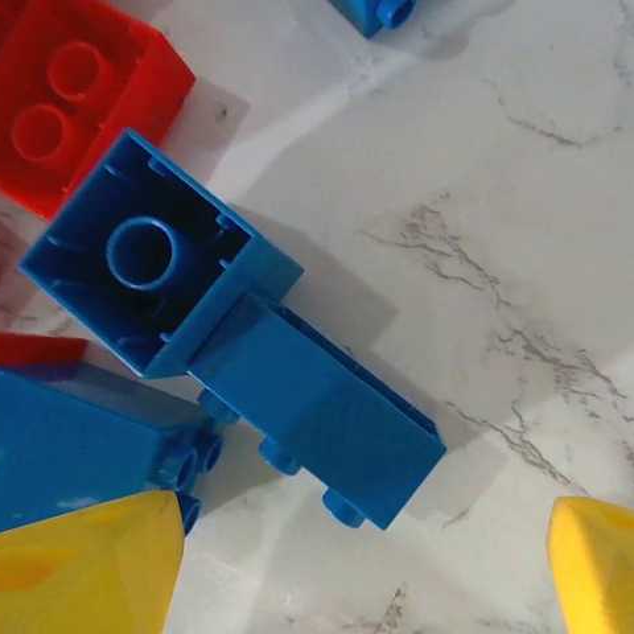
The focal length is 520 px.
Operator: Would shoving the blue lego located at (68, 436) leftward bring it closer to the middle of the picture?
(1) yes (2) no
Robot: 2
Operator: Going left to right through the image, is the blue brick located at (329, 419) the first of the blue brick located at (329, 419) and the blue lego located at (68, 436) you would count?
(1) no (2) yes
Robot: 1
